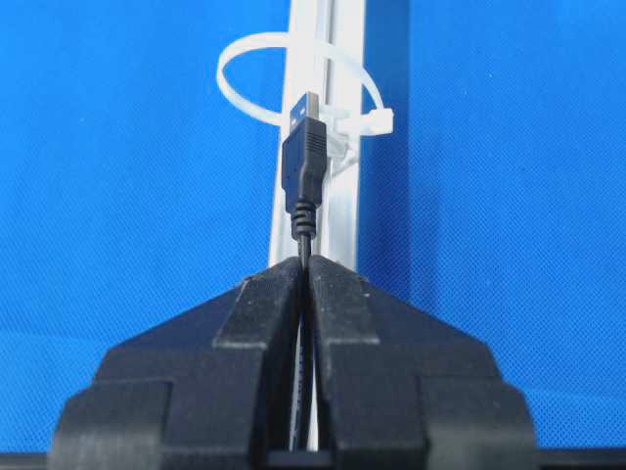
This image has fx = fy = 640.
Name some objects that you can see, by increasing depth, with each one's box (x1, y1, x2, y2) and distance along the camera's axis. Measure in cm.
- white cable tie: [216, 32, 393, 135]; 21.6 cm
- white plastic rail: [269, 0, 366, 269]; 24.8 cm

